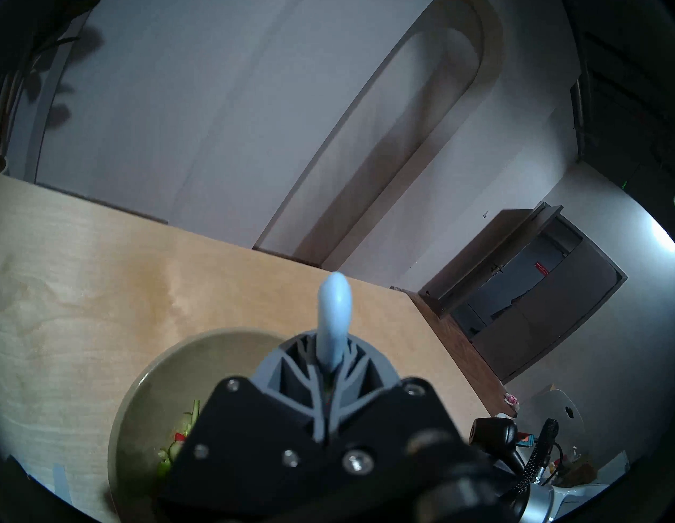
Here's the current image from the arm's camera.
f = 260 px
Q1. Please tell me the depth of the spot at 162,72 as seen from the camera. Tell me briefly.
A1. In camera coordinates, the spot at 162,72 has a depth of 96.3 centimeters.

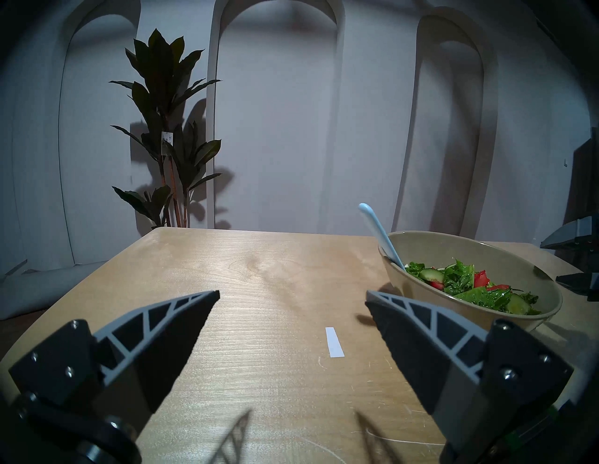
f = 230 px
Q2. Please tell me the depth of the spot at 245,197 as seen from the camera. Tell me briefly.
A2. In camera coordinates, the spot at 245,197 has a depth of 163.5 centimeters.

